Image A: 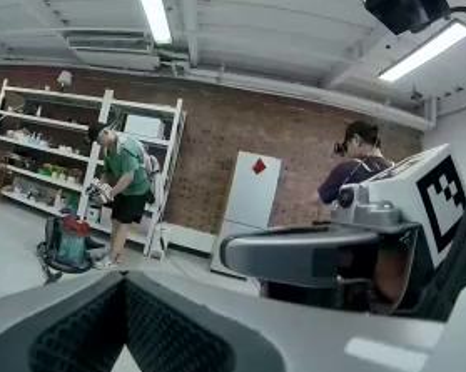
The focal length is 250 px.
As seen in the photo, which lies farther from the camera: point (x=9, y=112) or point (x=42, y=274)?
Point (x=9, y=112)
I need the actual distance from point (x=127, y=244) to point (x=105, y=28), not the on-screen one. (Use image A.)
293 cm
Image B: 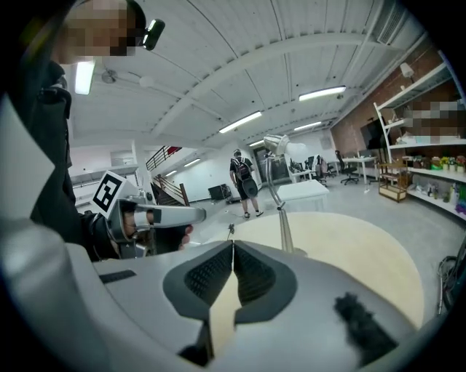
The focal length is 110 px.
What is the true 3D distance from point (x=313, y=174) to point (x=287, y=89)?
293 cm
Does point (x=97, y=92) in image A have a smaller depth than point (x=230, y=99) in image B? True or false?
False
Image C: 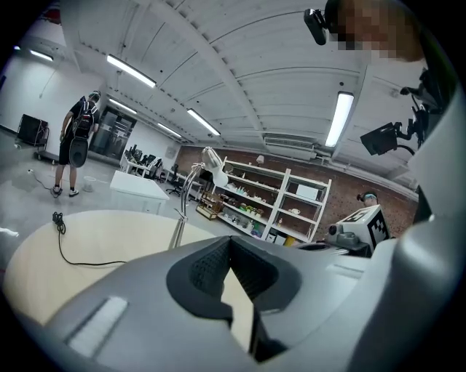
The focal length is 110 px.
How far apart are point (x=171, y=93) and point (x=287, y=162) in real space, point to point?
398 cm
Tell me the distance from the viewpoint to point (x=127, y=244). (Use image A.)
321 cm
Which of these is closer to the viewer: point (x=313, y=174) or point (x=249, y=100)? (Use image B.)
Point (x=249, y=100)
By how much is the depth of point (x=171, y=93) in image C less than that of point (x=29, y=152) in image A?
101 cm
